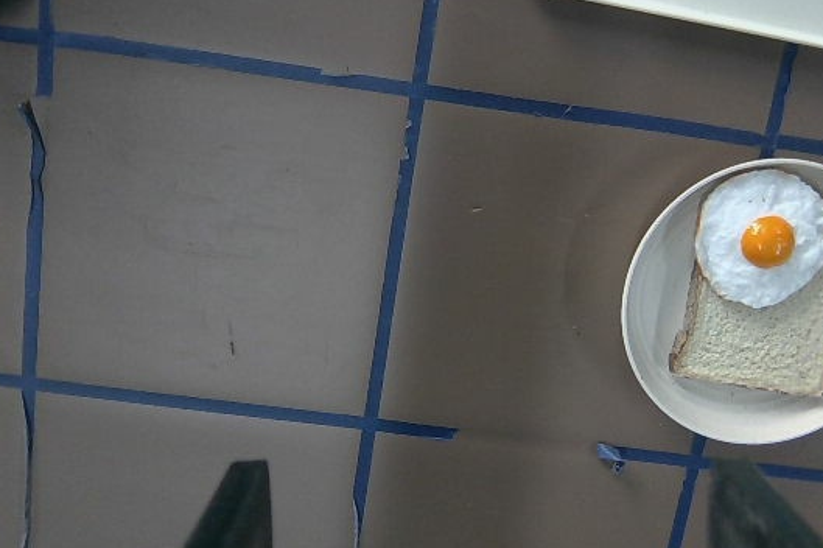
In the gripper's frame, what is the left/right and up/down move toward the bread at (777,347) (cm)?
22.8 cm to the right / 6.7 cm down

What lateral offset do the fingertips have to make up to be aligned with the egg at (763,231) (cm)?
20.4 cm to the right

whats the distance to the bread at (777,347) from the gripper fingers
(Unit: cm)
roughly 40.6 cm

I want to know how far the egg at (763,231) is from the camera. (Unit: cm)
roughly 46.5 cm

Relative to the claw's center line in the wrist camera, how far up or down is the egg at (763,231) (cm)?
1.7 cm up

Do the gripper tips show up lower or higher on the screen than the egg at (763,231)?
lower

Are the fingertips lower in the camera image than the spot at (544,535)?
no

